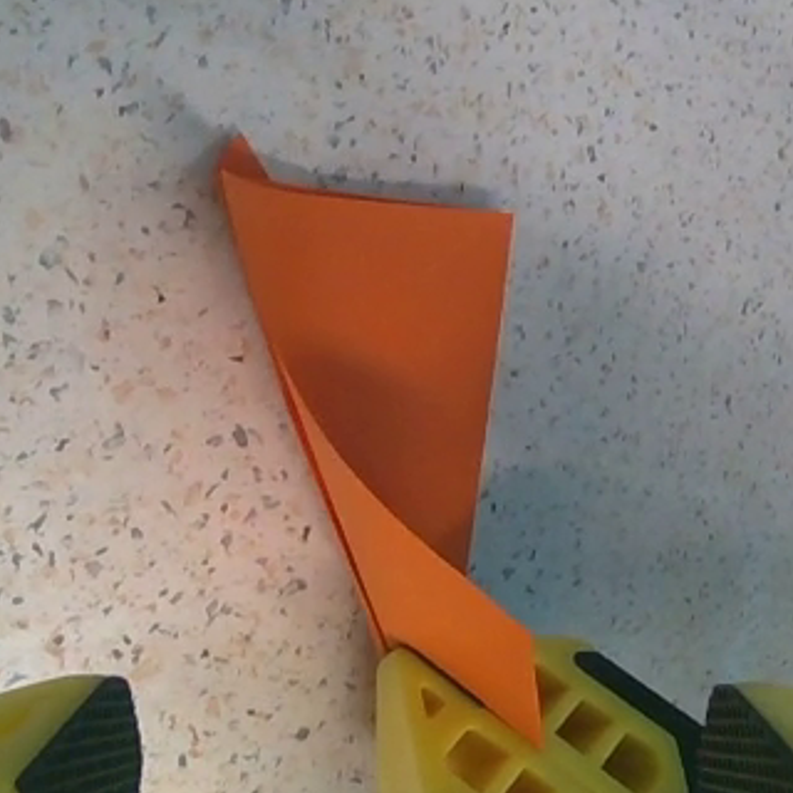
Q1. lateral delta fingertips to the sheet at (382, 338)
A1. 0.9 cm to the left

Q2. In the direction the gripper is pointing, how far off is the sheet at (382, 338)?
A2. 12.5 cm

